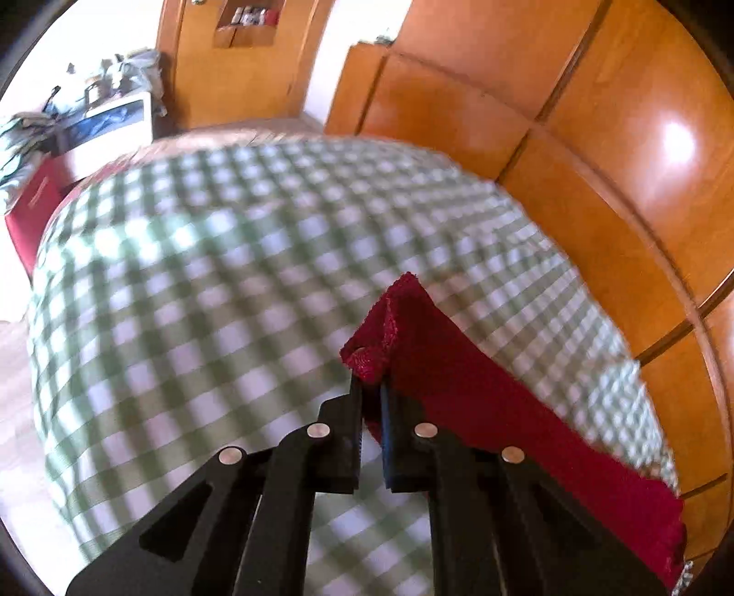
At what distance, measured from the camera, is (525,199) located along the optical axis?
16.25 inches

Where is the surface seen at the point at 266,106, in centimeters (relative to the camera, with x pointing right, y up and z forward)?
(-63.7, 127.5, 139.2)

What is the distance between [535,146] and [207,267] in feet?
1.64

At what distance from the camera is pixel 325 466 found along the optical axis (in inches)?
2.69

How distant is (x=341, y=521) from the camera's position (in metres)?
0.11

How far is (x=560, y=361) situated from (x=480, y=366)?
0.368 ft

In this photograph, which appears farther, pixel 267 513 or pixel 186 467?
pixel 186 467

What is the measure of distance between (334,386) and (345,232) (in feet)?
0.40

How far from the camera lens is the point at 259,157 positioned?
23.6cm

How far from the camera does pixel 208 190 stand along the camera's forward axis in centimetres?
19.1

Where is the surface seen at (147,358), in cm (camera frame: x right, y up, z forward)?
(-11.4, -2.7, 11.4)

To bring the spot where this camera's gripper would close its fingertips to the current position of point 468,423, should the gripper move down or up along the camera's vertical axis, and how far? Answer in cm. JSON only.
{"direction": "down", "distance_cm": 3.3}

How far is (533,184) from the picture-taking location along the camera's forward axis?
391mm

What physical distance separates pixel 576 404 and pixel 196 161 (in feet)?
1.35

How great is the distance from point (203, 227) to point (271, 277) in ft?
0.21

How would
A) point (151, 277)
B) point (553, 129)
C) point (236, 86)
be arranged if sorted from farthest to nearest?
point (236, 86), point (553, 129), point (151, 277)

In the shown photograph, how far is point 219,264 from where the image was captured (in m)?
0.16

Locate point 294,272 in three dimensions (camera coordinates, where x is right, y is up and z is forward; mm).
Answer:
(-48, 23, 182)

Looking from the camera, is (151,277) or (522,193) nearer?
(151,277)

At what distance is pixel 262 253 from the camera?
17.9 cm

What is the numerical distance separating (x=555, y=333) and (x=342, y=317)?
0.668ft

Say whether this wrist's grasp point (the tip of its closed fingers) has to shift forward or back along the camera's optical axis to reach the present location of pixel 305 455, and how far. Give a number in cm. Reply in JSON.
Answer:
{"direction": "back", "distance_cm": 6.4}

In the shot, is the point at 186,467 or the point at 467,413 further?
the point at 467,413

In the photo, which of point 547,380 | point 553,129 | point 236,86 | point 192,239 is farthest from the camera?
point 236,86

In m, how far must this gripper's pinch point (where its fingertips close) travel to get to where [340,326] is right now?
0.05

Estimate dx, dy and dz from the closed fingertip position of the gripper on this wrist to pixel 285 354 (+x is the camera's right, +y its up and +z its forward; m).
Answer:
(-0.044, 0.009, 0.018)

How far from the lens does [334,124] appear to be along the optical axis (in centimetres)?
78.2
